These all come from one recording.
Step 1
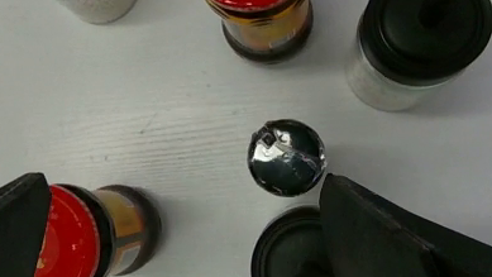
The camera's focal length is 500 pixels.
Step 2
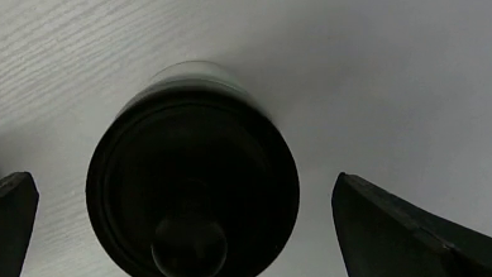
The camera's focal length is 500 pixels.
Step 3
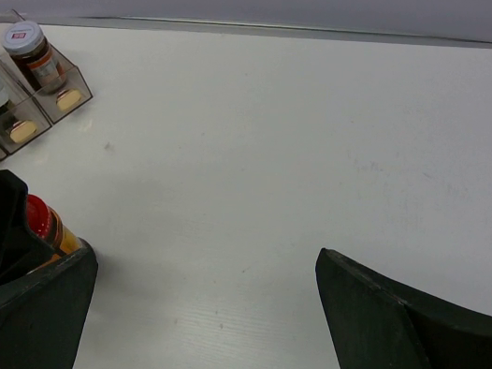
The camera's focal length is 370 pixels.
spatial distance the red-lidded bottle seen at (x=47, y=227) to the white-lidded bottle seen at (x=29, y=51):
327 mm
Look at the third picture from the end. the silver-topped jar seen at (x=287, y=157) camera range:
259 mm
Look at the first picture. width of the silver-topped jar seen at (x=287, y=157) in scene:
39 mm
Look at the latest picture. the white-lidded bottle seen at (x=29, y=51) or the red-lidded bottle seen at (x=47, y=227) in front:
the red-lidded bottle
